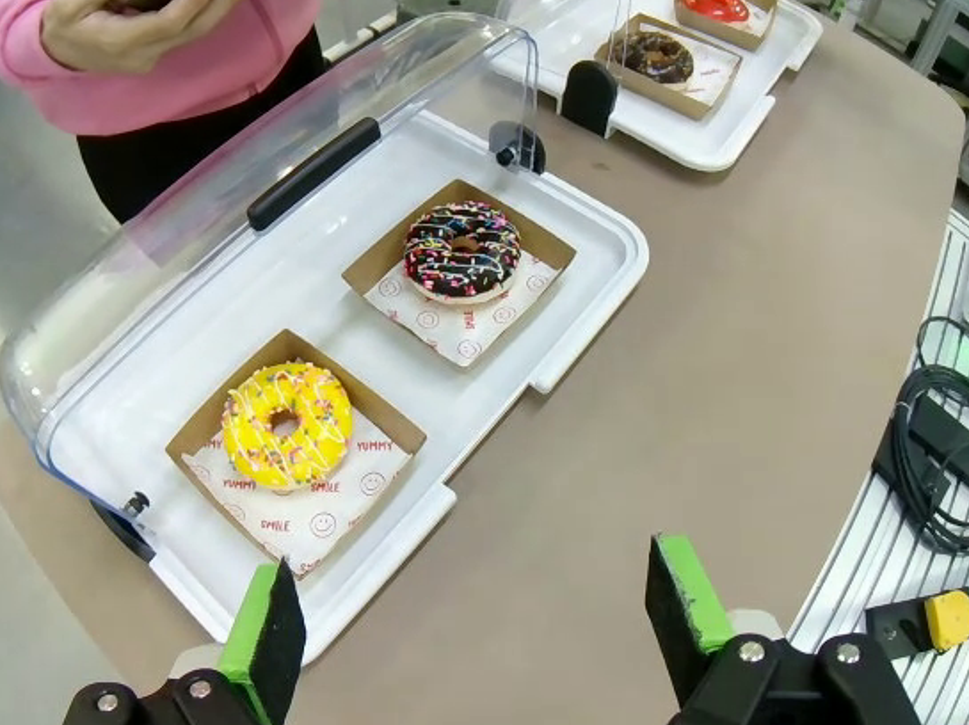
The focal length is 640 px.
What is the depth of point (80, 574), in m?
0.419
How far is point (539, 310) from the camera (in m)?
0.512
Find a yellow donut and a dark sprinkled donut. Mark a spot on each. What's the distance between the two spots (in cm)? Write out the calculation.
Yellow donut: at (303, 393), depth ≈ 44.3 cm
Dark sprinkled donut: at (461, 249), depth ≈ 49.6 cm
Difference across the image ≈ 15.7 cm
Depth difference = 49.6 - 44.3 = 5.3 cm
Straight-line distance = sqrt(difference across the image^2 + depth difference^2) = sqrt(15.7^2 + 5.3^2) = 16.6 cm
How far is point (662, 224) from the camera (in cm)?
56.4
